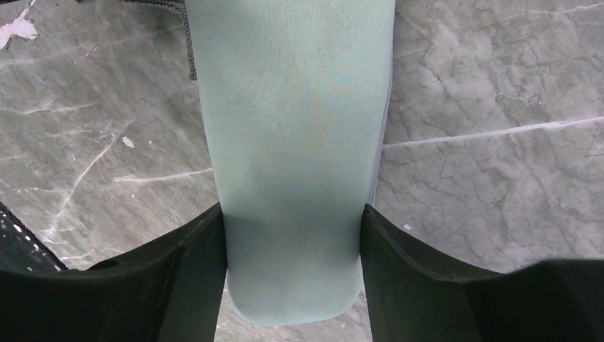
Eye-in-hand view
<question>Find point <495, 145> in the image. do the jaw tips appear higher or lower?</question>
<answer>lower</answer>
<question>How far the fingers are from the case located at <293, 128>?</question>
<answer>5.4 cm</answer>
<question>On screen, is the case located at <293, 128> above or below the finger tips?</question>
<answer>above</answer>
